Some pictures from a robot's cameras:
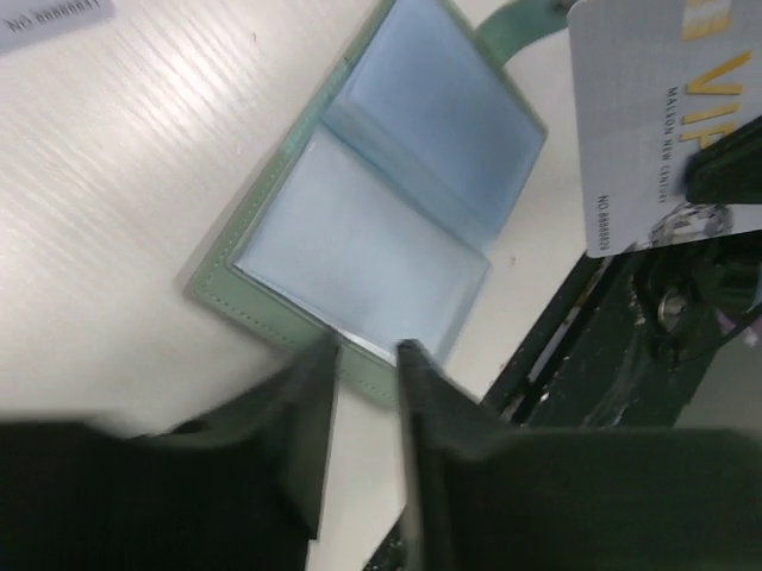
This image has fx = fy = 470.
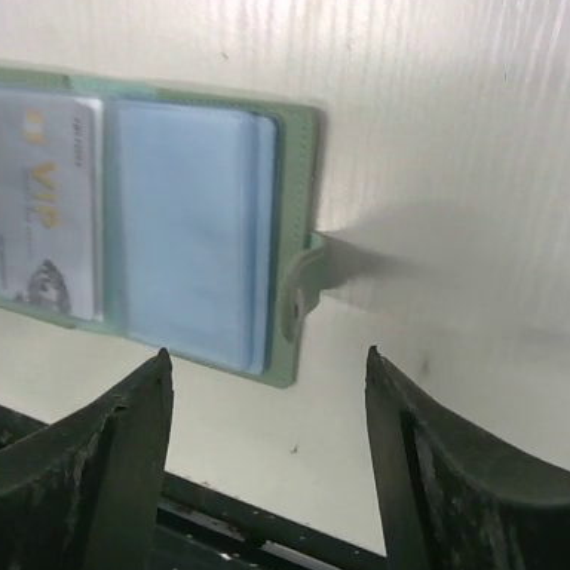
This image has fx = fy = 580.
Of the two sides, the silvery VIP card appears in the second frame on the left.
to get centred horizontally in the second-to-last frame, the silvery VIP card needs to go left.
